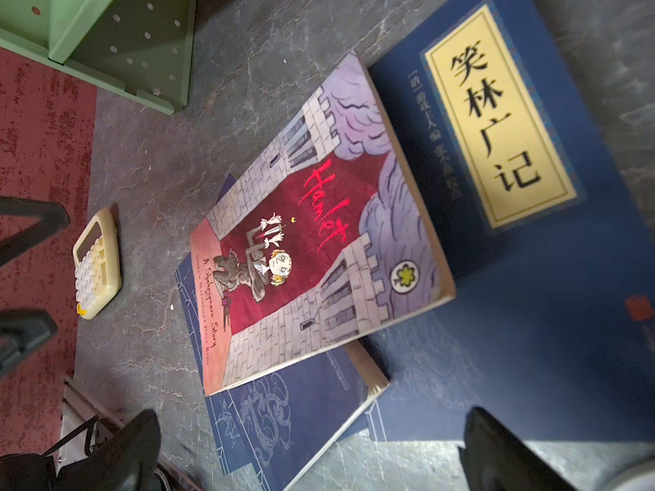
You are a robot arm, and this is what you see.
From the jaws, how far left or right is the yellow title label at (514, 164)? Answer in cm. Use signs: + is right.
8.7
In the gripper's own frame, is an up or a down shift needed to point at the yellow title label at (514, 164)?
up
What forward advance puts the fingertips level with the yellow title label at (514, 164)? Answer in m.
0.073
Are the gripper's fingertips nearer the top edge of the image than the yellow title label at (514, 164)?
no
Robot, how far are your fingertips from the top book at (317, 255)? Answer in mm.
89
